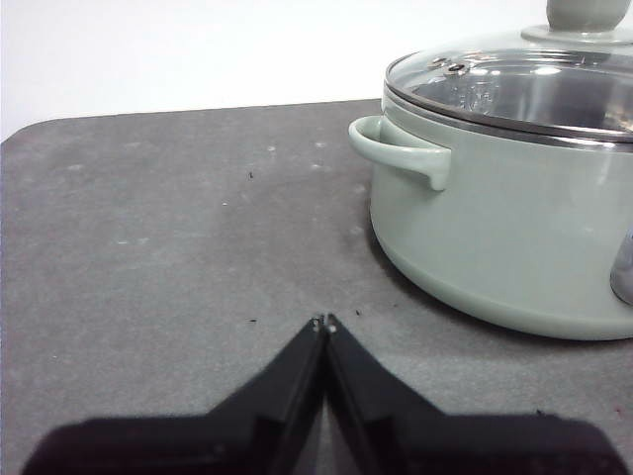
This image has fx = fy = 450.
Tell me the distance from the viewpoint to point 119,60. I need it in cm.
about 70.1 cm
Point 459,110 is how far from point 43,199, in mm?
about 440 mm
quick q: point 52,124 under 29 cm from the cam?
no
